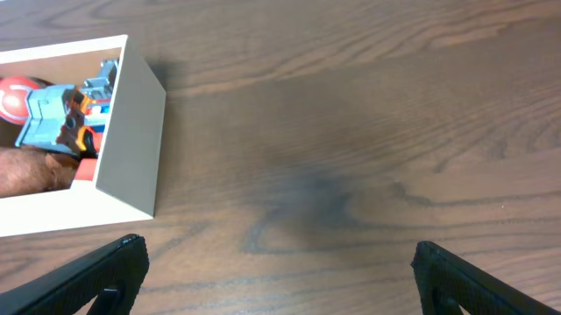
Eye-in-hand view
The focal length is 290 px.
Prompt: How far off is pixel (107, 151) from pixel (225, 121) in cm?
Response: 15 cm.

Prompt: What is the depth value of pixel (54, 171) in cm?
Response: 29 cm.

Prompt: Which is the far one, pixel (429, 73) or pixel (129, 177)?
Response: Pixel (429, 73).

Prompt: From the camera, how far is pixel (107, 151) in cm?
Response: 25 cm.

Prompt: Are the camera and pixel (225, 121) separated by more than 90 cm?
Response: No.

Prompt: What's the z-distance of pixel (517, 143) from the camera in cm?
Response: 32 cm.

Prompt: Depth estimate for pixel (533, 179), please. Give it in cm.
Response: 30 cm.

